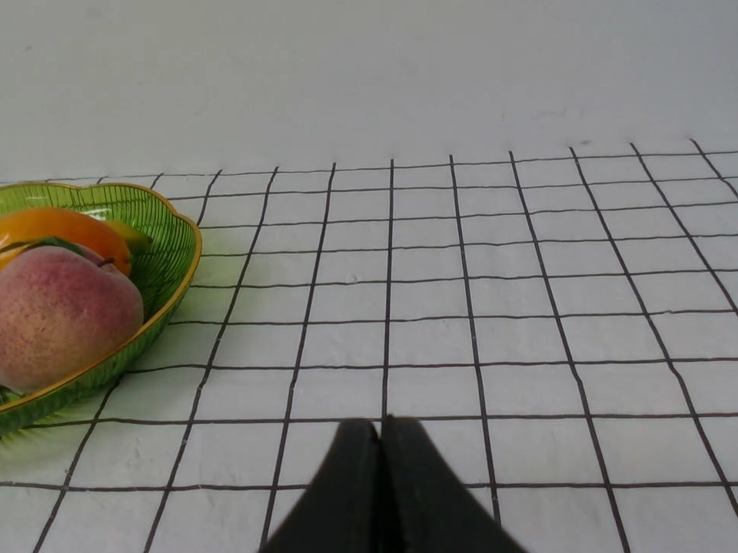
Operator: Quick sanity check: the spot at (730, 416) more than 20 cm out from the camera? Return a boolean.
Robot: true
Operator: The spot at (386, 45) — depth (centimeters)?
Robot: Depth: 52.7 cm.
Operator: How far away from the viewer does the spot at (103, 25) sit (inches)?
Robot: Maybe 20.4 in.
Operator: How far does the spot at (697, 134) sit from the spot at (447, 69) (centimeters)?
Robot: About 21.1 cm apart.
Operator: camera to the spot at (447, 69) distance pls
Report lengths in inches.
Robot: Close to 21.2 in.
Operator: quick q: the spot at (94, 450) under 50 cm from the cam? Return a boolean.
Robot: true
